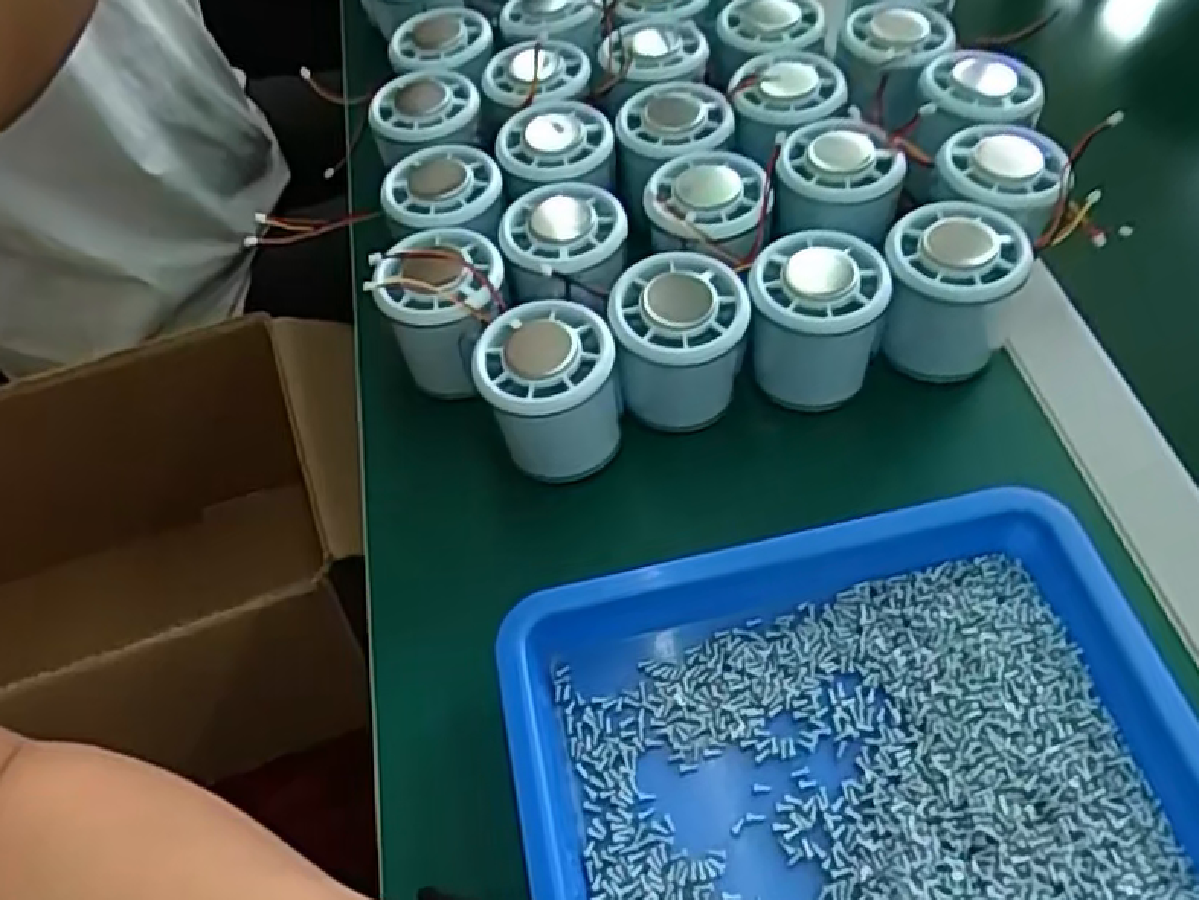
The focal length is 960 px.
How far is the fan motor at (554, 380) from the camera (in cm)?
40.3
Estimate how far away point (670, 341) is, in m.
0.388
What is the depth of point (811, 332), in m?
0.394
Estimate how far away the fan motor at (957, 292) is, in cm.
41.9
